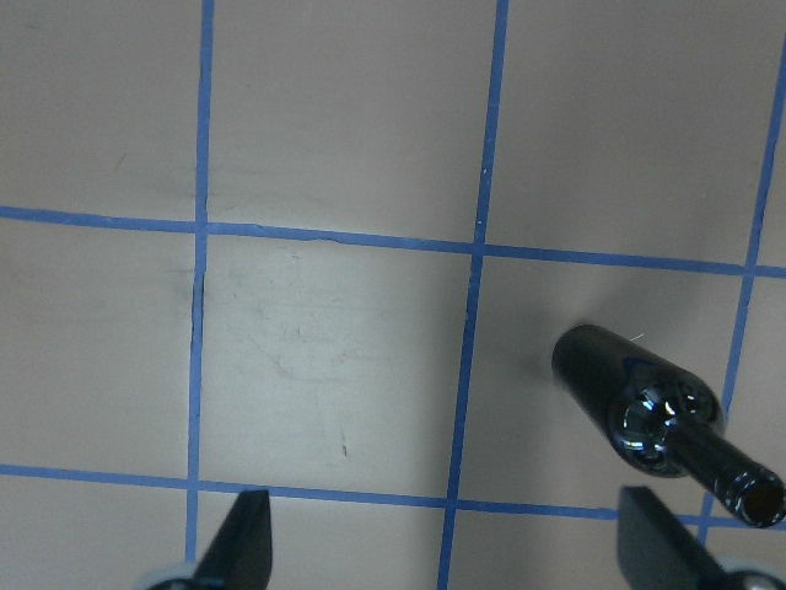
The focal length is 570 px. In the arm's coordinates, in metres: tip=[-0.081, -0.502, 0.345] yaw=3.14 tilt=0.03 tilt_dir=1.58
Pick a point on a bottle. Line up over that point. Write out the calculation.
Bottle: at (658, 414)
Spot straight below the gripper: (410, 308)
Gap right in the picture ≈ 0.147 m
Gap up in the picture ≈ -0.041 m
Picture right, in the arm's axes = (cos(yaw), sin(yaw)) = (cos(3.14), sin(3.14)) = (-1.000, 0.002)
Picture up, in the arm's axes = (-sin(yaw), cos(yaw)) = (-0.002, -1.000)
Move = gap right * picture right + gap up * picture up = 0.147 * (-1.000, 0.002) + (-0.041) * (-0.002, -1.000) = (-0.147, 0.041) m
Goal = tip + move = (-0.081, -0.502) + (-0.147, 0.041) = (-0.228, -0.461) m
Distance to move = sqrt((-0.147)^2 + 0.041^2) = 0.153 m
Lined up before moving (within 0.02 m)? 0.153 >= 0.02, so no
